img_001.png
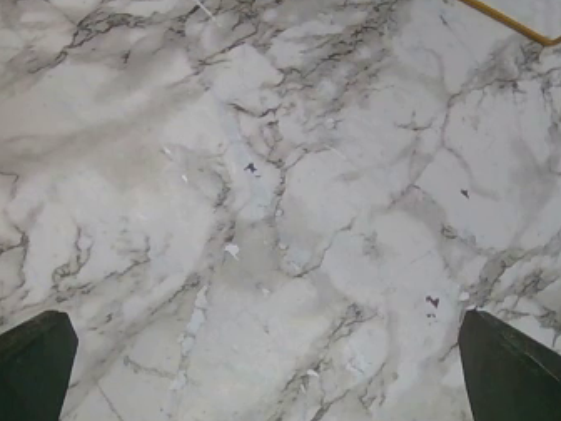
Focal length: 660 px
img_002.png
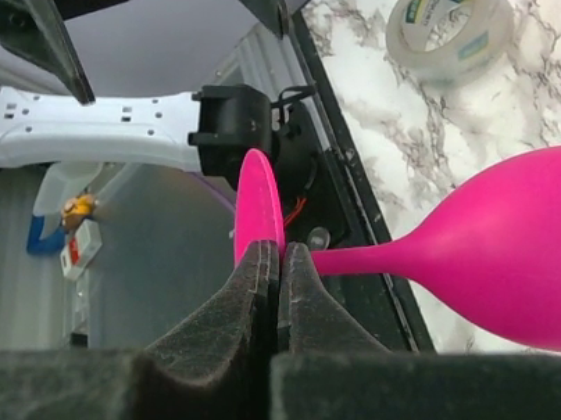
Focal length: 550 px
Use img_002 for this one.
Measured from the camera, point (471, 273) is 17.7 centimetres away.
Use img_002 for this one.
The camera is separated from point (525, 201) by 17.2 centimetres.
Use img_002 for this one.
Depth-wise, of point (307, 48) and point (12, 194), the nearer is point (307, 48).
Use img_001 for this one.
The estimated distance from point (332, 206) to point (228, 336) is 9.9 centimetres.
